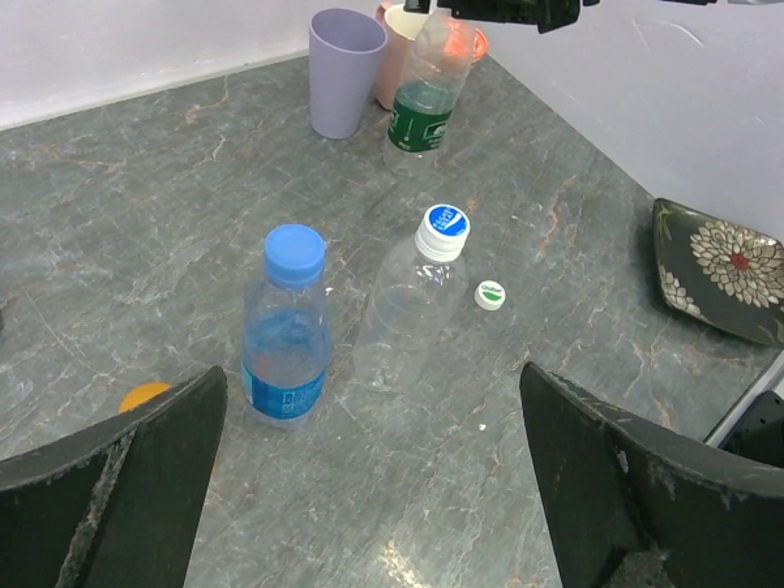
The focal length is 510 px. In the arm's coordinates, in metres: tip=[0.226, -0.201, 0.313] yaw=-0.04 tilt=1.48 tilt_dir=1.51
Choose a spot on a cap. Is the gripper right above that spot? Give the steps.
Cap: at (295, 247)
Going straight down, the gripper lands at: (302, 553)
Gap right in the picture ≈ -0.029 m
Gap up in the picture ≈ 0.113 m
Picture right, in the arm's axes = (cos(yaw), sin(yaw)) = (cos(-0.04), sin(-0.04)) = (0.999, -0.040)
Picture up, in the arm's axes = (-sin(yaw), cos(yaw)) = (0.040, 0.999)
Move = gap right × picture right + gap up × picture up = -0.029 × (0.999, -0.040) + 0.113 × (0.040, 0.999) = (-0.024, 0.114) m
New position = tip + move = (0.226, -0.201) + (-0.024, 0.114) = (0.202, -0.087) m
Distance to move = √((-0.024)² + 0.114²) = 0.116 m
Lined up (within 0.02 m)? 0.116 ≥ 0.02, so no
